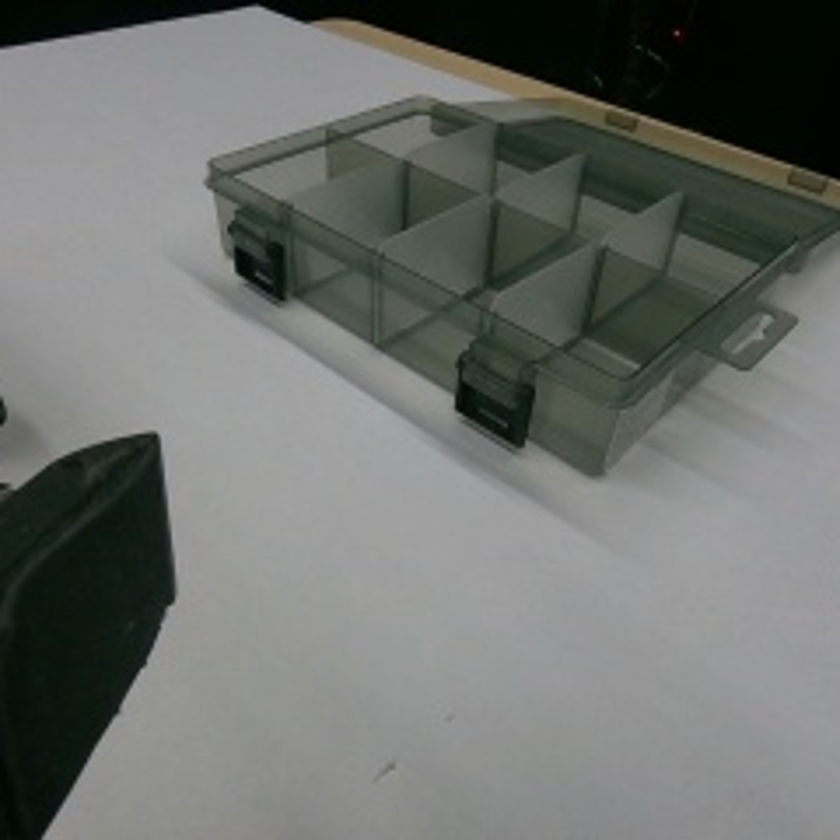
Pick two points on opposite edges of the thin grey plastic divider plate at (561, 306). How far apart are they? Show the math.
Physical size ~ 21.3 cm
Opposite edges: (209, 182), (770, 347)
Size in pixels = sqrt((770 - 209)**2 + (347 - 182)**2) = 585 px
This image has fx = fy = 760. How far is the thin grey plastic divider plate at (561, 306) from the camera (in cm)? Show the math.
Distance from the camera = focal length * physical size / size in pixels = 760 * 21.3 / 585 = 27.7 cm
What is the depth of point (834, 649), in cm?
19.7
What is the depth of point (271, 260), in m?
0.288
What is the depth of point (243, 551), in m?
0.209
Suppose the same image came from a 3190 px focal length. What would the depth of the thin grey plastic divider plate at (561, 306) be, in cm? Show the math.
Distance from the camera = focal length * physical size / size in pixels = 3190 * 21.3 / 585 = 116.1 cm
